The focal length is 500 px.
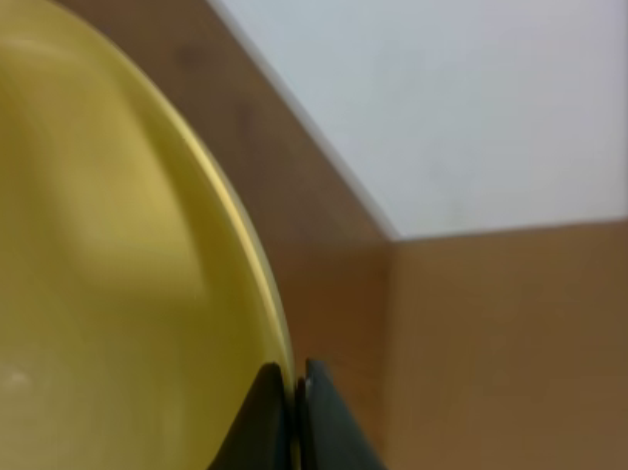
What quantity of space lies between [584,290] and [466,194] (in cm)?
21.4

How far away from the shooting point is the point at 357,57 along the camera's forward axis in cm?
54.7

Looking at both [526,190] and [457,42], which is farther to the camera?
[526,190]

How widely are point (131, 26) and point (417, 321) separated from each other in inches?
24.69

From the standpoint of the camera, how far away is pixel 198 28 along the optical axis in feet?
1.564

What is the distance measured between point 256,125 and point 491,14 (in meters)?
0.261

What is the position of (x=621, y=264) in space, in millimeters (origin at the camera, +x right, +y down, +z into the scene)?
(438, 41, 746)

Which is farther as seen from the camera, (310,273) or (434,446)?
(434,446)

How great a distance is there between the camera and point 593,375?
27.29 inches

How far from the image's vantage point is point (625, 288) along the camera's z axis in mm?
727

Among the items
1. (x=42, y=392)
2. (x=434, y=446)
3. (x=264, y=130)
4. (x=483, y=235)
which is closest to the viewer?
(x=42, y=392)

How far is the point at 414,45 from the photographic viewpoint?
52.3cm

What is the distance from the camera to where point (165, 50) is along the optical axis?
1.415ft

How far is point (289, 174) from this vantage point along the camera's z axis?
60.8 cm

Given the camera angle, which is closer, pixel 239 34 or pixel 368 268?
pixel 239 34

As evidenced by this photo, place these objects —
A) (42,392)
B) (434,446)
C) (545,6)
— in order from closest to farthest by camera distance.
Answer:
(42,392)
(545,6)
(434,446)

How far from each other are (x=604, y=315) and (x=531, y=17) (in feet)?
1.451

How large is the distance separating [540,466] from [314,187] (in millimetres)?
464

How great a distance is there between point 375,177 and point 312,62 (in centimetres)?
23.8

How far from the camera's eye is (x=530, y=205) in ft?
2.526

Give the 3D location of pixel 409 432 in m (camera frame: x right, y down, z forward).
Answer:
(0.139, 0.291, 0.759)

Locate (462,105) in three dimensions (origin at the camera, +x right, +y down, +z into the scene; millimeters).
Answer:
(172, -152, 594)

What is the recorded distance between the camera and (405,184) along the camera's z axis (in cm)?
75.3
